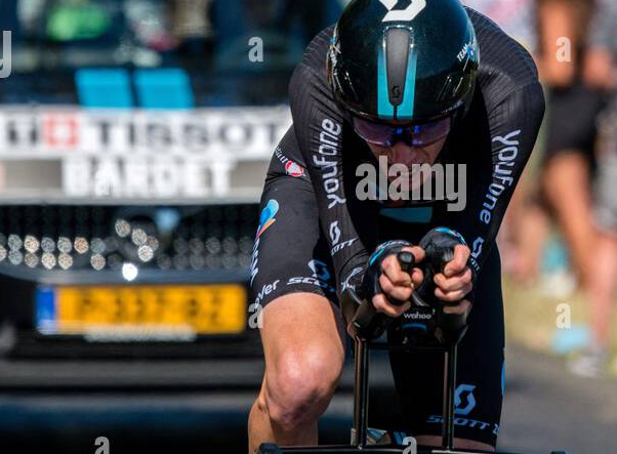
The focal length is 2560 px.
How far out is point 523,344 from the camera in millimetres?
13932

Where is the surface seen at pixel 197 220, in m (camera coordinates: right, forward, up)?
(-0.40, 9.29, 0.02)

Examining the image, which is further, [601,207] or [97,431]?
[601,207]

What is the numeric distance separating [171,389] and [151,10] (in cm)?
177

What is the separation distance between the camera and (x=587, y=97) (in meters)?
13.7

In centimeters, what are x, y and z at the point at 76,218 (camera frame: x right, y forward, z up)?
(-84, 931, 3)

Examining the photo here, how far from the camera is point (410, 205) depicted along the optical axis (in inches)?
213

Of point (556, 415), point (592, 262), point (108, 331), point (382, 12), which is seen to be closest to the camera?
point (382, 12)

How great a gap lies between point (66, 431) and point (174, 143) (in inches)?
76.1

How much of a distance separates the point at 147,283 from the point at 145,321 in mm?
136

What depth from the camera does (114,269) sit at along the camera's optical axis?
30.3 ft

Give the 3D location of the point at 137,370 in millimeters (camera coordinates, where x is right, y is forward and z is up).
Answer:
(-610, 9179, -514)

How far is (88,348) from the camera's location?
9.18 metres

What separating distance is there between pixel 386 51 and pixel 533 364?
329 inches

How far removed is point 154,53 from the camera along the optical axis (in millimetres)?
10057

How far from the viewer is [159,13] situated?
10.2 m

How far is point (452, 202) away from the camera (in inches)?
211

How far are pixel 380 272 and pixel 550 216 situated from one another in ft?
35.1

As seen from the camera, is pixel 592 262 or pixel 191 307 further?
pixel 592 262

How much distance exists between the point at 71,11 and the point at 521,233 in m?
7.04

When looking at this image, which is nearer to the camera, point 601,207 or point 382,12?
point 382,12

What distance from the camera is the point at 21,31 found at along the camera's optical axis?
33.2 feet

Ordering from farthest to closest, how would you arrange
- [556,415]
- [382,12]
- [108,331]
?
1. [556,415]
2. [108,331]
3. [382,12]
